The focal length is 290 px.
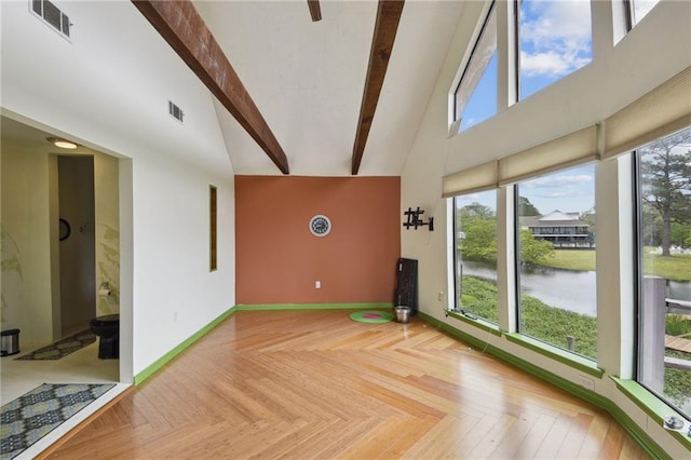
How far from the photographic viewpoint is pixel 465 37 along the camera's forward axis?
12.0 ft

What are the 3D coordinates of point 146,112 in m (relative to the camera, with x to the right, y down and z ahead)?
(-1.85, -1.09, 2.65)

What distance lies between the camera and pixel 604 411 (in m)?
2.20

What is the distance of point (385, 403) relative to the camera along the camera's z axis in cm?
235

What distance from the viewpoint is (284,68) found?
3775 mm

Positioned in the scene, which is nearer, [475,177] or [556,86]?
[556,86]

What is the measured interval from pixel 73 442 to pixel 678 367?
3998mm

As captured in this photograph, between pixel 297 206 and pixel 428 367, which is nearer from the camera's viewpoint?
pixel 428 367

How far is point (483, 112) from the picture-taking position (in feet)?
11.7

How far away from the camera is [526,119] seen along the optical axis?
2.85 m

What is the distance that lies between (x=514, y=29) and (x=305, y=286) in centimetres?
480

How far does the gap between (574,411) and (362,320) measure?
2.92 meters

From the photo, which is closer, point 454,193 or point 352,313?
point 454,193

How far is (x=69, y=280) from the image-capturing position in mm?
4152

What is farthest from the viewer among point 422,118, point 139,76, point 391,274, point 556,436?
point 391,274

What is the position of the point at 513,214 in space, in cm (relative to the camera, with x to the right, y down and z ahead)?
(184, -17, 313)

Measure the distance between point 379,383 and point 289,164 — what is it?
3.91 metres

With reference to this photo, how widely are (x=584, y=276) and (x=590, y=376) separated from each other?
80 cm

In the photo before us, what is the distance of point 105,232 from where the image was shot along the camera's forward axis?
3504 millimetres

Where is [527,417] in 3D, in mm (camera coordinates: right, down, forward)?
(1371, 1411, 2154)

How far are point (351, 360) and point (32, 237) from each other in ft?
13.6

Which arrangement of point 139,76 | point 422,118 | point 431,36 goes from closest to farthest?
point 139,76 < point 431,36 < point 422,118

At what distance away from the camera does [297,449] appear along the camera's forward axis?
184cm
